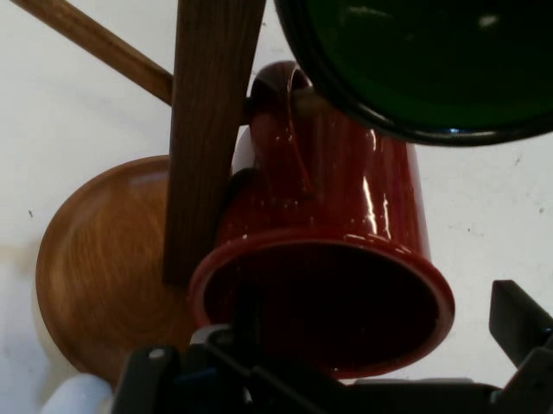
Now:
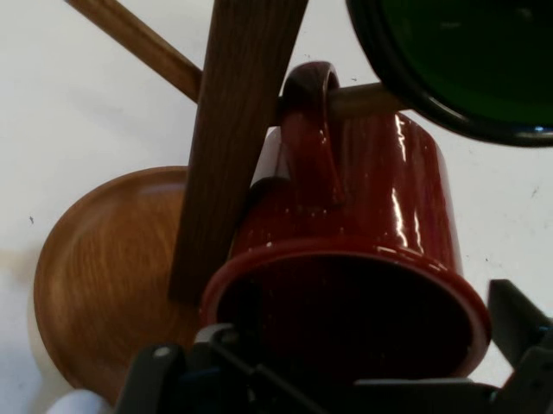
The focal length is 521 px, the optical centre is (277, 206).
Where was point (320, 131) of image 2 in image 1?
[286, 129]
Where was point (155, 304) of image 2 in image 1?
[151, 289]
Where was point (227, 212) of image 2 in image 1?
[209, 204]
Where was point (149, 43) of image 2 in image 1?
[122, 54]
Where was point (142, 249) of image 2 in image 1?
[136, 238]
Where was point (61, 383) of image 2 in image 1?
[67, 367]
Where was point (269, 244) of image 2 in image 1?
[245, 236]
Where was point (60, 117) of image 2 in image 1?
[51, 112]
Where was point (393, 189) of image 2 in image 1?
[364, 177]
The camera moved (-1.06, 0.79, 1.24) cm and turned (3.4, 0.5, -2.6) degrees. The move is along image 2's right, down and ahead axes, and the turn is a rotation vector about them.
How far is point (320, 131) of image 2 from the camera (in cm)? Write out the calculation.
Match in image 1: (286, 129)
Lens distortion: small
Corrected for the turn = (286, 129) rotated by (-3.4, -0.5, 2.6) degrees = (284, 161)
Shift in x = 284 − 320 = -36 px
Pixels from centre = 284 − 277 = 7 px
Depth = (focal length × move right − pixels from centre × move ahead) ÷ shift = (521 × (-1.06) − 7 × 1.24) ÷ (-36) = (-552.26 − 8.68) ÷ (-36) = -560.94 ÷ (-36) = 15.6 cm
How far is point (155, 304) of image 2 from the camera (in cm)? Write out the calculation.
Match in image 1: (151, 289)
Lens distortion: small
Corrected for the turn = (151, 289) rotated by (-3.4, -0.5, 2.6) degrees = (140, 315)
Shift in x = 140 − 155 = -15 px
Pixels from centre = 140 − 277 = -137 px
Depth = (focal length × move right − pixels from centre × move ahead) ÷ shift = (521 × (-1.06) − (-137) × 1.24) ÷ (-15) = (-552.26 − (-169.88)) ÷ (-15) = -382.38 ÷ (-15) = 25.5 cm
